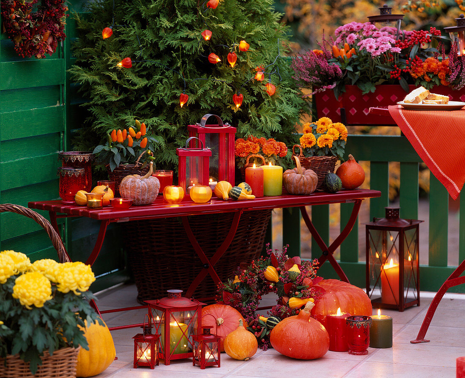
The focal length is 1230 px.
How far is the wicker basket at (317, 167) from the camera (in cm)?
714.2
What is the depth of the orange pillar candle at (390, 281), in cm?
765.5
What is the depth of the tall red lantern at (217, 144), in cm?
687.4
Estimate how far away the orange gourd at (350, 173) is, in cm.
727.2
